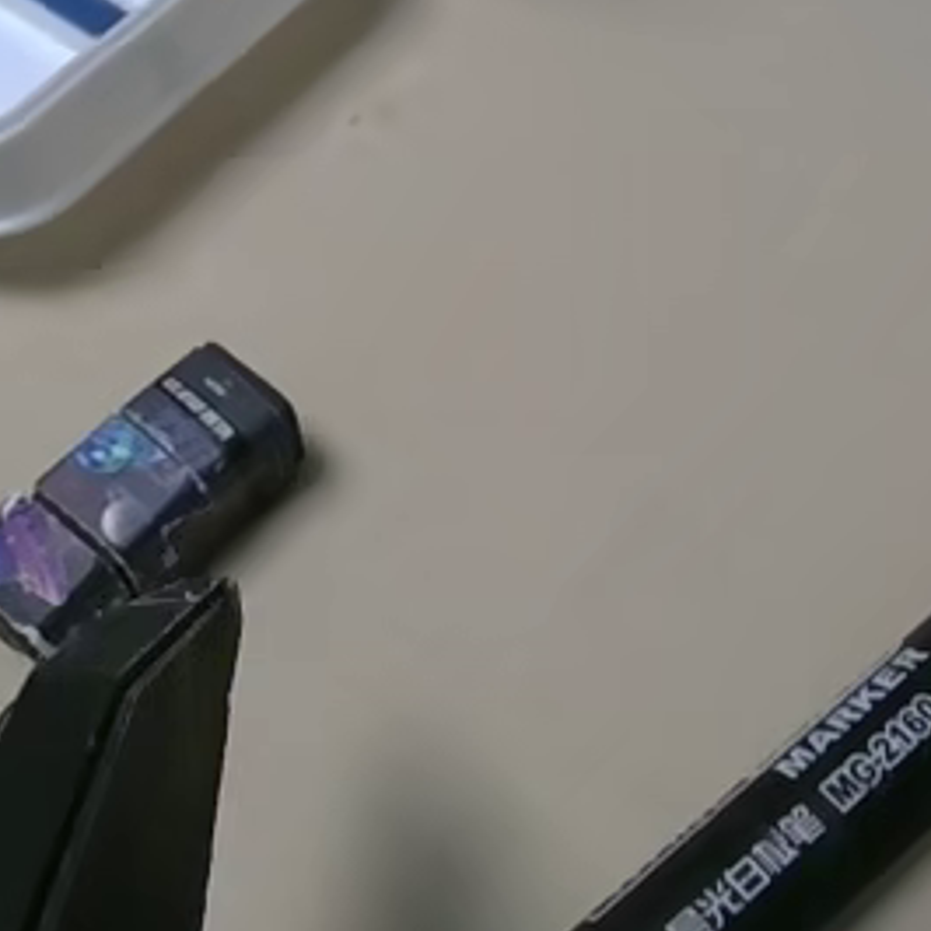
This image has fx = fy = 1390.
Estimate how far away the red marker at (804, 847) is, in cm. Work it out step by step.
Real size ≈ 1.7 cm
Endpoints: (747, 782), (851, 900)
Size in the image = √((851 − 747)² + (900 − 782)²) = 157 px
Distance from the camera = focal length × real size / size in the image = 1390 × 1.7 / 157 = 15.1 cm
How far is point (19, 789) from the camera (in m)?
0.09
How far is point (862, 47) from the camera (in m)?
0.21
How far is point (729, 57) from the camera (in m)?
0.21
